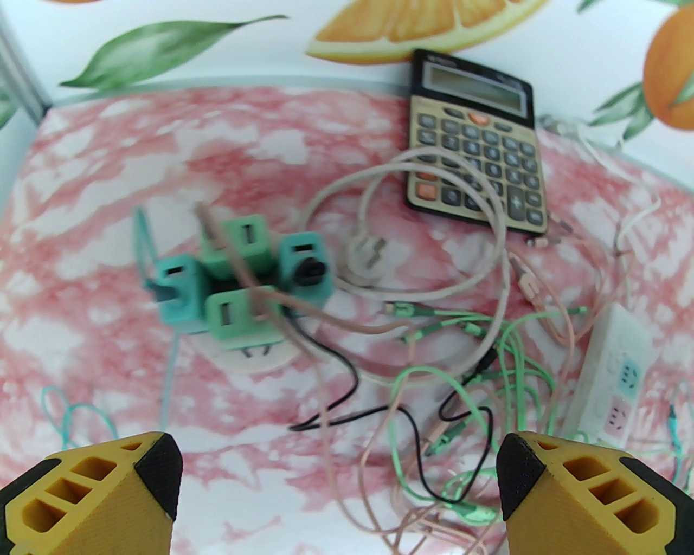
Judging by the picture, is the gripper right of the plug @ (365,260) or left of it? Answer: Left
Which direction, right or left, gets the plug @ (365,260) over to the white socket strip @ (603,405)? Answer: Right
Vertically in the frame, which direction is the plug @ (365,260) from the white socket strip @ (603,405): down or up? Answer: Up
